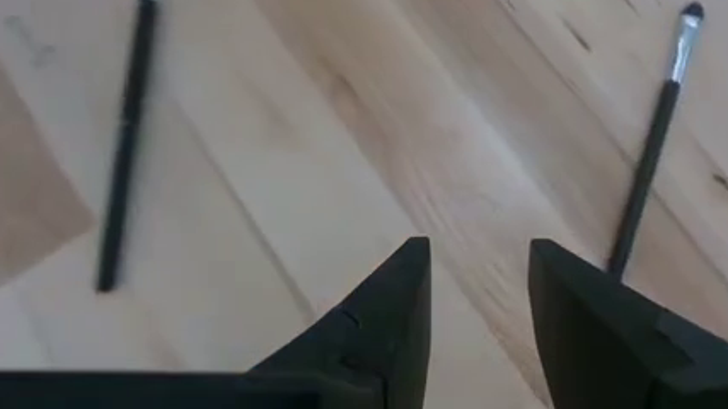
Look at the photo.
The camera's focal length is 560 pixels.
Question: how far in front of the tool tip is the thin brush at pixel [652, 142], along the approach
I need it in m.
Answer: Roughly 0.097 m.

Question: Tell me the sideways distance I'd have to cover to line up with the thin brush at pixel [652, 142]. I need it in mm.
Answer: Right: 72 mm.

